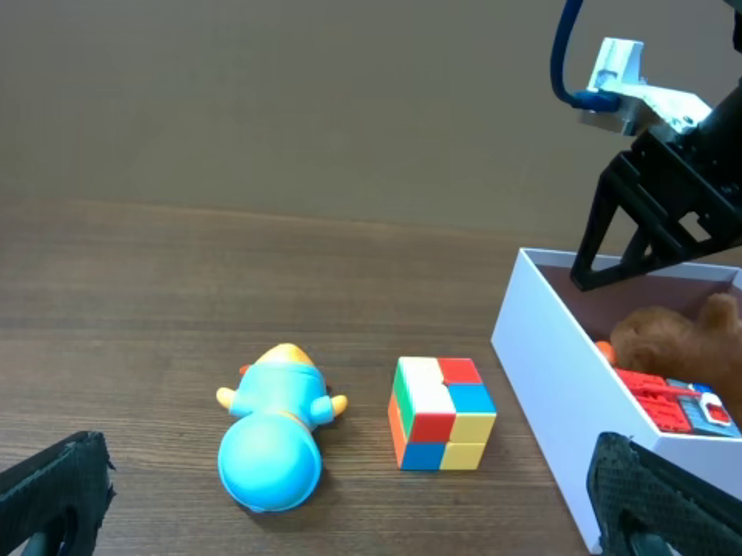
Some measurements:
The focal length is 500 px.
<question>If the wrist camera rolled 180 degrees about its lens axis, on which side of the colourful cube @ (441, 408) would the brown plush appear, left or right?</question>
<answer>Left</answer>
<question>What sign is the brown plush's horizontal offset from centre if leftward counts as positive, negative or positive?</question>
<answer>Negative</answer>
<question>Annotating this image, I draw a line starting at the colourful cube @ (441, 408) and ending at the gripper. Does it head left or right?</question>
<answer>Left</answer>
